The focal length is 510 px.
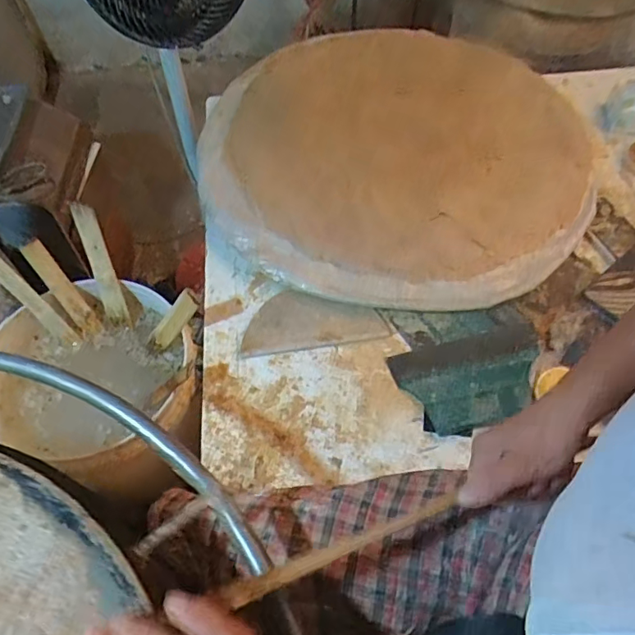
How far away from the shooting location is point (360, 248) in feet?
2.818

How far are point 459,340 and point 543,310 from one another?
0.143 meters

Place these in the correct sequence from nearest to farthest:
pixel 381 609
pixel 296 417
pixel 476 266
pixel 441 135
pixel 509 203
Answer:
pixel 381 609, pixel 296 417, pixel 476 266, pixel 509 203, pixel 441 135

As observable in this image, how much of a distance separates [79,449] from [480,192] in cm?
71.8

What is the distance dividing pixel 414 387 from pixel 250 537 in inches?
13.09

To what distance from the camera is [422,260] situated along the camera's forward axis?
2.466ft

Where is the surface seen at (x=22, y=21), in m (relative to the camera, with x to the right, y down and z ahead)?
(-1.203, -1.206, 2.079)

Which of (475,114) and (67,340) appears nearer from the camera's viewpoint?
(67,340)

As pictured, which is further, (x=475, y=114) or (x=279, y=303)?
(x=475, y=114)

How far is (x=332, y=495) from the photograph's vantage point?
522 millimetres

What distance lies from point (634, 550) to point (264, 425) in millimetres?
474

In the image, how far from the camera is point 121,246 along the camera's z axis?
1685 millimetres

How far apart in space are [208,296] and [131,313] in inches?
5.08

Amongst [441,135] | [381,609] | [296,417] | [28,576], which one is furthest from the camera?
[441,135]

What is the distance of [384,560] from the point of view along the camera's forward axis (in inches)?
18.82

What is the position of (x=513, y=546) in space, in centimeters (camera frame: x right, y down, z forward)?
(17.8, 20.8, 46.1)

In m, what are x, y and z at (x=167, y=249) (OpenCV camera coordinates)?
(-0.508, -0.230, 1.728)

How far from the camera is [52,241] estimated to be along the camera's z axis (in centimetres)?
108.8

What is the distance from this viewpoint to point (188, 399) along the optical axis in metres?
0.708

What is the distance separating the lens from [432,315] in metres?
0.743

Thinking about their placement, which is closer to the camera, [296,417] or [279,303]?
[296,417]

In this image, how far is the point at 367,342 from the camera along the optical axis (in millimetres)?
737

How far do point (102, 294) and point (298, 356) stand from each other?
1.038 feet
